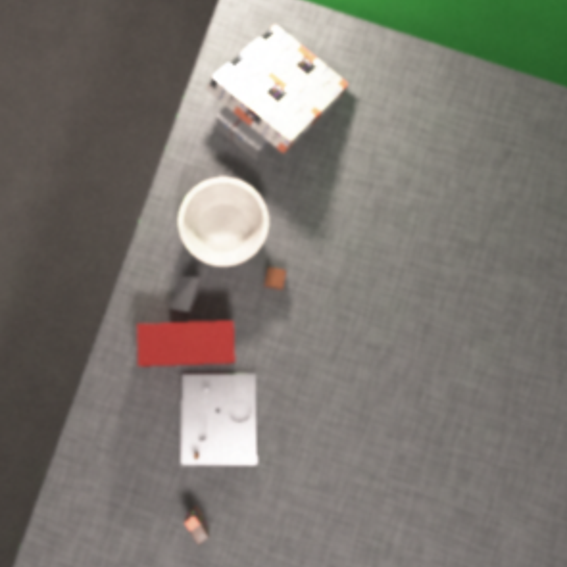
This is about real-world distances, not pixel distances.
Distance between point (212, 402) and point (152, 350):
11.7 centimetres
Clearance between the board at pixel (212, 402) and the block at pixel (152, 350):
1.2 centimetres
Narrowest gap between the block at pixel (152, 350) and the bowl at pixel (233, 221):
7.3 centimetres
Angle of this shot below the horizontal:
82 degrees
